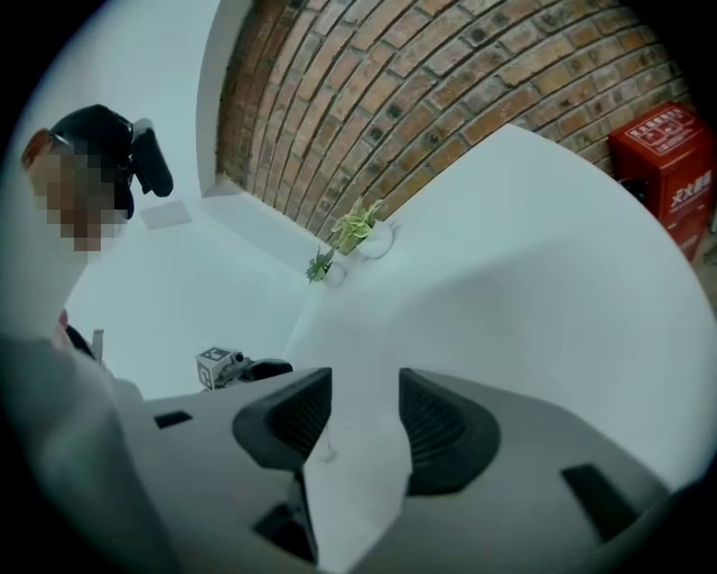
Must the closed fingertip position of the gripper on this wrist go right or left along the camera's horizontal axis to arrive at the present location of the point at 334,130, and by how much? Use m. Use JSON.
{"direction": "left", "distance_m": 0.084}

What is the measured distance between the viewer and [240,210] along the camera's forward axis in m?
0.60

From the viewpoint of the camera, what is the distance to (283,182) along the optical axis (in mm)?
553

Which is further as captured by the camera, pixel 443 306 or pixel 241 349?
pixel 241 349

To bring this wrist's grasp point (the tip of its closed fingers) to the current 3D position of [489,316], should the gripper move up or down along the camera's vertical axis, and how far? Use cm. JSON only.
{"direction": "up", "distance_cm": 3.3}

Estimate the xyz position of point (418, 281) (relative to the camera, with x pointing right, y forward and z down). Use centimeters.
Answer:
(5.5, 17.2, -0.5)

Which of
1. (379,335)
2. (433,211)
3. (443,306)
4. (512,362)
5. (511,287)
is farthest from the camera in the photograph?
(433,211)

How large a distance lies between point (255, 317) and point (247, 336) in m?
0.09

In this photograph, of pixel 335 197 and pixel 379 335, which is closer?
pixel 379 335

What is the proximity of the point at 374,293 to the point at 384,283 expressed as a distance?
2.1cm

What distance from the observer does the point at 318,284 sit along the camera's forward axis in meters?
0.67

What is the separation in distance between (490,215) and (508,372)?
0.13 m

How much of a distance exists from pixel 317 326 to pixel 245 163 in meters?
0.71

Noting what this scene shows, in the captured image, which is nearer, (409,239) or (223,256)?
(409,239)

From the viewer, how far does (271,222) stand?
2.197 ft

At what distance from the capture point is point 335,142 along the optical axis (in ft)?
1.33

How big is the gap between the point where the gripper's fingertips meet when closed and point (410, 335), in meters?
0.06

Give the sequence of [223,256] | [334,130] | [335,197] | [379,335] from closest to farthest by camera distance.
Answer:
[379,335] → [334,130] → [335,197] → [223,256]

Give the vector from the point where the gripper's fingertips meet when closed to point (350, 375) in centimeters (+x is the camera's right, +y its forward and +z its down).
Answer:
(-1.2, 8.0, 5.2)

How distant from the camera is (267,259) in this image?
657 millimetres

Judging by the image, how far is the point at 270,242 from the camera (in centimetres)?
64.6

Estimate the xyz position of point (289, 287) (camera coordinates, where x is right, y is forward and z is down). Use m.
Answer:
(-0.368, 0.770, 0.006)

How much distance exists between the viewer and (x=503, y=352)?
0.08 meters

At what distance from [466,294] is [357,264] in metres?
0.27

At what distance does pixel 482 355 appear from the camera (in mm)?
85

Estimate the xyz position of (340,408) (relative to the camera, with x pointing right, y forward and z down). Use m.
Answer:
(-0.030, 0.166, 0.139)

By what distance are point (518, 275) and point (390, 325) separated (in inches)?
4.87
